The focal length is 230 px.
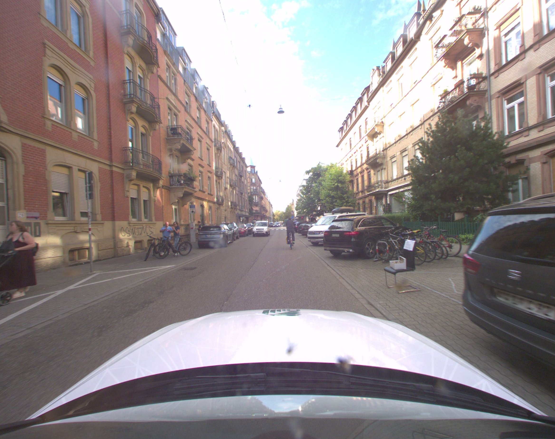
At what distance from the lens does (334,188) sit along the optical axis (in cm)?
3213

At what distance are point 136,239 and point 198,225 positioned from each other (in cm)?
1003

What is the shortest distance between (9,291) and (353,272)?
25.8ft

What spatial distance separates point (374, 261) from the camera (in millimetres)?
7946

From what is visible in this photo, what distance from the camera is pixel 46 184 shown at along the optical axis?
8025mm

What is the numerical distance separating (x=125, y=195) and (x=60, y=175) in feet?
10.3

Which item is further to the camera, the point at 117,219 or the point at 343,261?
the point at 117,219

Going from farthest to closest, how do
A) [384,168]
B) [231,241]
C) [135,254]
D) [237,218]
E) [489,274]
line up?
1. [237,218]
2. [384,168]
3. [231,241]
4. [135,254]
5. [489,274]

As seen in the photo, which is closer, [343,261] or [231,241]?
[343,261]

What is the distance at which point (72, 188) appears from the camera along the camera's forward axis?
30.0 ft

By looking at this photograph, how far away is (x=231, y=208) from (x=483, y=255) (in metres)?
36.3

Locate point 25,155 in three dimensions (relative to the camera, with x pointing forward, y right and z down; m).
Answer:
(7.50, -8.08, -2.04)

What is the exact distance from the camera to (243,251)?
491 inches

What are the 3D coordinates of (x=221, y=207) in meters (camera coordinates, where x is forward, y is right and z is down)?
(31.72, -7.54, -1.62)

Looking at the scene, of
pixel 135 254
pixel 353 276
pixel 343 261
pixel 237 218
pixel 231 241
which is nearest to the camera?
pixel 353 276

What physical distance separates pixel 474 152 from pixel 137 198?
17507 mm

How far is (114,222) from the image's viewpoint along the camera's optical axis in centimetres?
1116

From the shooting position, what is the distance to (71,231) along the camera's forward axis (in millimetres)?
8925

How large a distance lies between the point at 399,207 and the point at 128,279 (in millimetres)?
25098

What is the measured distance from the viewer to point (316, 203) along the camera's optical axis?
42.5 meters

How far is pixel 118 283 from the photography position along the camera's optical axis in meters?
6.15

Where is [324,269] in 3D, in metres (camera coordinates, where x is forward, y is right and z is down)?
(7.34, 1.52, 1.57)

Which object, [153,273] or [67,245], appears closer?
[153,273]
